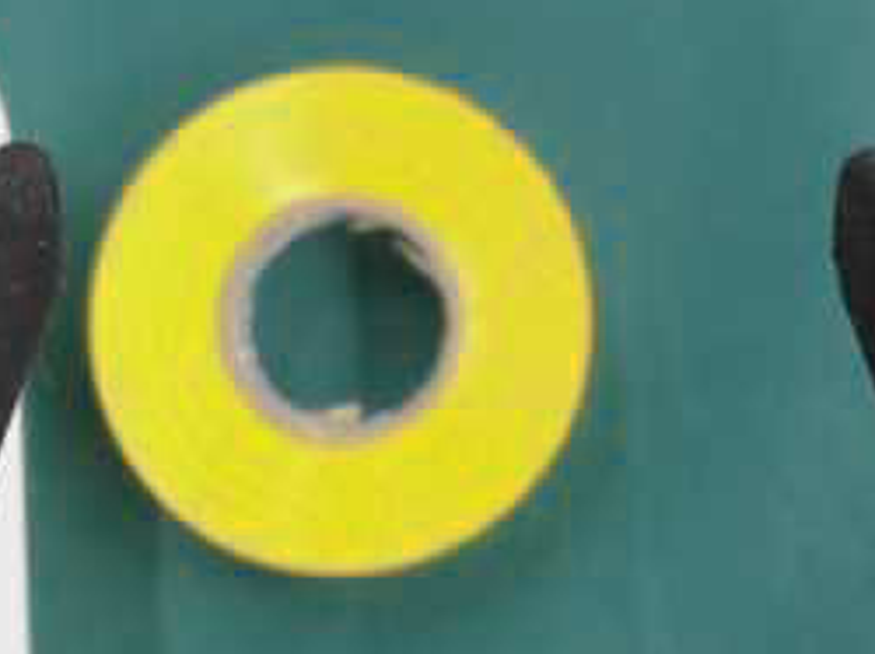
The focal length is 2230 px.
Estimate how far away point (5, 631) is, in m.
0.305
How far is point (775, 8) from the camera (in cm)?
35.2
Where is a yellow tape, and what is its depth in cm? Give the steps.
Location: (306, 494)
Edges: (161, 500), (518, 144)
Span in pixels = √((518 - 161)² + (500 - 144)²) = 504 px
Physical span ≈ 7.4 cm
Distance from the camera = focal length · physical span / span in pixels = 2230 · 7.4 / 504 = 32.7 cm
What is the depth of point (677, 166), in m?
0.351
